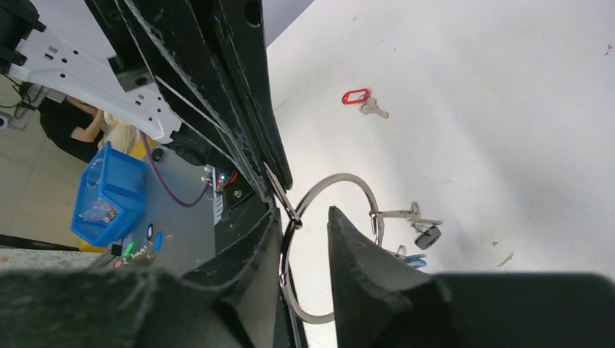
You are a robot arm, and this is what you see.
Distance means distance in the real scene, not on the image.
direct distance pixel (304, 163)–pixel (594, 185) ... 33.4 cm
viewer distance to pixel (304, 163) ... 48.6 cm
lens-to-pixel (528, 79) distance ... 31.8 cm
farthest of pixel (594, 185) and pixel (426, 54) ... Pixel (426, 54)
